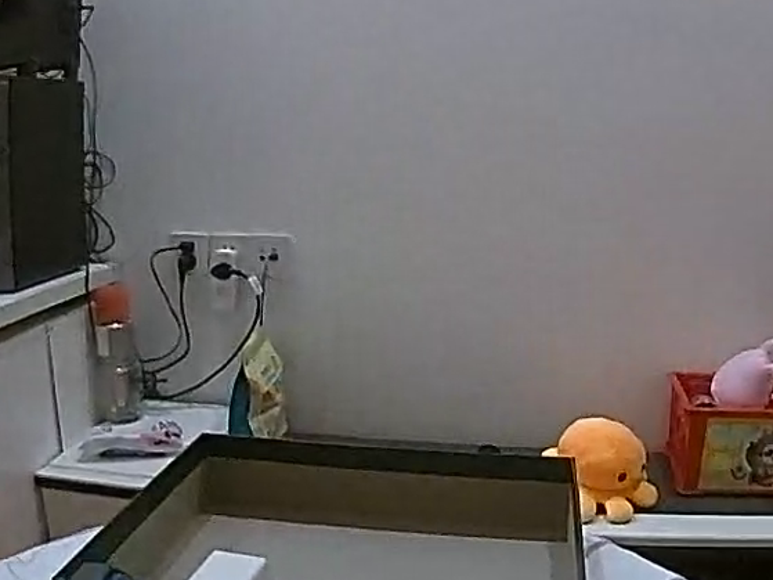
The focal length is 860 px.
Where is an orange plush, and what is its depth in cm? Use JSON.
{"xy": [602, 449], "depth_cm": 133.3}
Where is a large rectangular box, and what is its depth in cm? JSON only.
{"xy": [342, 523], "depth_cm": 60.1}
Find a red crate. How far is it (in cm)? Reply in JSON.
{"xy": [718, 449], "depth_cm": 140.2}
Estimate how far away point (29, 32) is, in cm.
125.7
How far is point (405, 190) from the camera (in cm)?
154.8
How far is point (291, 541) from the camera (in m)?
0.57
